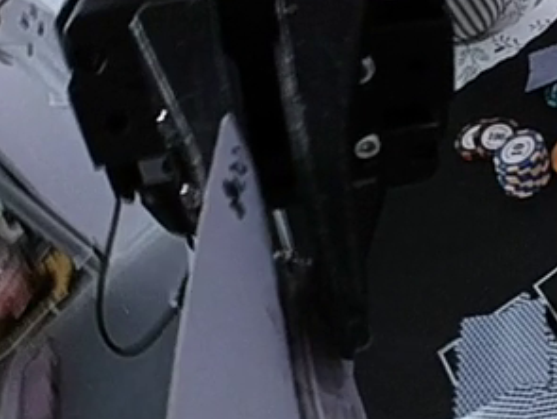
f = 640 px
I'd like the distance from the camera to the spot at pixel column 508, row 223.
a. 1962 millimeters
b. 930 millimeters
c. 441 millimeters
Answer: c
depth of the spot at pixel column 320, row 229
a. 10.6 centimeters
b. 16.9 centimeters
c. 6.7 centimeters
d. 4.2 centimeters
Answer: a
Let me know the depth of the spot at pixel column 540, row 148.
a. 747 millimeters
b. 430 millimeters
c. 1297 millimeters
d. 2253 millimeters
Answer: b
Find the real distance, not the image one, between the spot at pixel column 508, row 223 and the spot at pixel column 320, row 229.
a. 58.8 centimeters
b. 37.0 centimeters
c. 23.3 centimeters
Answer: b
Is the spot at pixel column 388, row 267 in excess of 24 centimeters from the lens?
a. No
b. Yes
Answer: b
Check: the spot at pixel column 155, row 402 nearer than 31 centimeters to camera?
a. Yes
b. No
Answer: b
